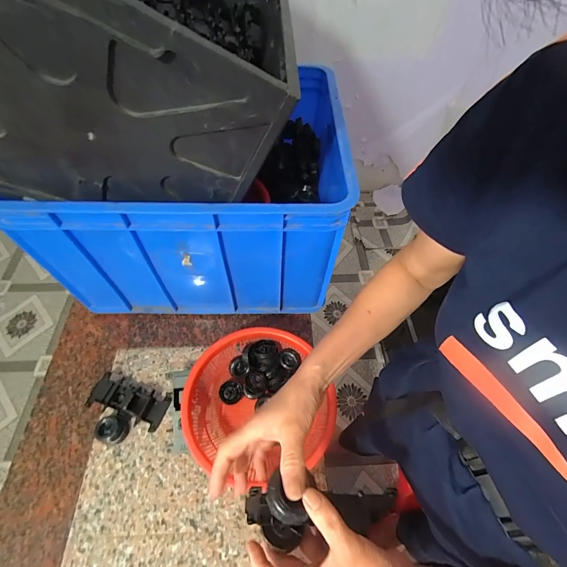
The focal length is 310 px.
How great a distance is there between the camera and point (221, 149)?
0.418 m

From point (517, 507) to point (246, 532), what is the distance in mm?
460

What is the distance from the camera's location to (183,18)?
431 mm

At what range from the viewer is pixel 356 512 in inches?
40.08

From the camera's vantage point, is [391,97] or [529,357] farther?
[391,97]

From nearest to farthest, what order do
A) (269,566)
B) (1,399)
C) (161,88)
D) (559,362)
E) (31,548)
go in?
(559,362) → (269,566) → (161,88) → (31,548) → (1,399)

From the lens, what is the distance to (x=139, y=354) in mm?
688

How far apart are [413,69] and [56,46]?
151.5 cm

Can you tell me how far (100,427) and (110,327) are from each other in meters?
0.223

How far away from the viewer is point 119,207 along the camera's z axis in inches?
17.69

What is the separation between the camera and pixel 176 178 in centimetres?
45.3

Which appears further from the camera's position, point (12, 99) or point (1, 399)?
point (1, 399)

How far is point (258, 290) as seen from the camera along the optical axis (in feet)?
2.286

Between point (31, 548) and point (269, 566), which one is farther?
point (31, 548)

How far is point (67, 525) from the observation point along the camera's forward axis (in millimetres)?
523

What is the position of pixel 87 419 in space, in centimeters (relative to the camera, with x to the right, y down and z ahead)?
(-39.2, 27.1, 61.4)

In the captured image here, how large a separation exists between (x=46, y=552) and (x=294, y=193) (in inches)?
31.90

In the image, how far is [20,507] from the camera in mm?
536

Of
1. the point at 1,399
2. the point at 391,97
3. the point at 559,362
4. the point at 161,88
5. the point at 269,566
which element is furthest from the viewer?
the point at 391,97

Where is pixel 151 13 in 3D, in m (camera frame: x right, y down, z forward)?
(-0.124, -0.254, 0.289)

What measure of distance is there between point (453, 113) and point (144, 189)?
1.372 m

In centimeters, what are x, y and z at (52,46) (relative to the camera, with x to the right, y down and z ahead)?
(-23.1, -23.8, 30.8)

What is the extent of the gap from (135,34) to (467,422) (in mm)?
489
